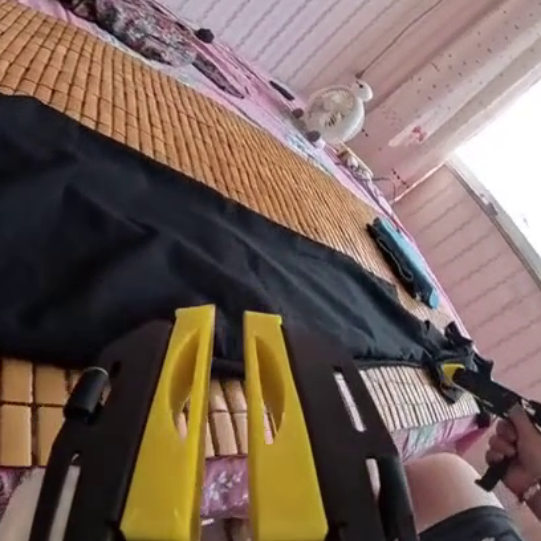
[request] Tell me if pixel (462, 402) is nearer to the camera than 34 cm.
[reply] Nope.
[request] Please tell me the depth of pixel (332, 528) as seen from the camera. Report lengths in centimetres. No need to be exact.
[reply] 6 cm.
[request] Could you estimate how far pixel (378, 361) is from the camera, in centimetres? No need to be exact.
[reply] 57 cm.
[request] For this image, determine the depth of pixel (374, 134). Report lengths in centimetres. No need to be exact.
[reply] 226 cm.
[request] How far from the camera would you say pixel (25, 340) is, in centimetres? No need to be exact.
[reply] 21 cm.
